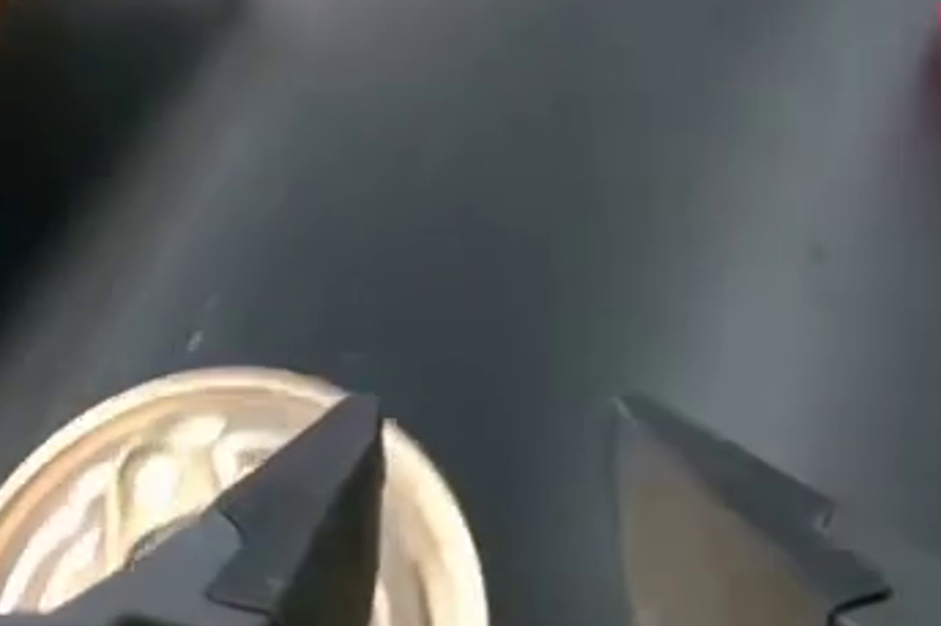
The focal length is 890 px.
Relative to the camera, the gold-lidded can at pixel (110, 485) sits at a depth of 140 millimetres.
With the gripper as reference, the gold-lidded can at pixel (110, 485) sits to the left.
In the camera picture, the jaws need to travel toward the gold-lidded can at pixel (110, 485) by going down.
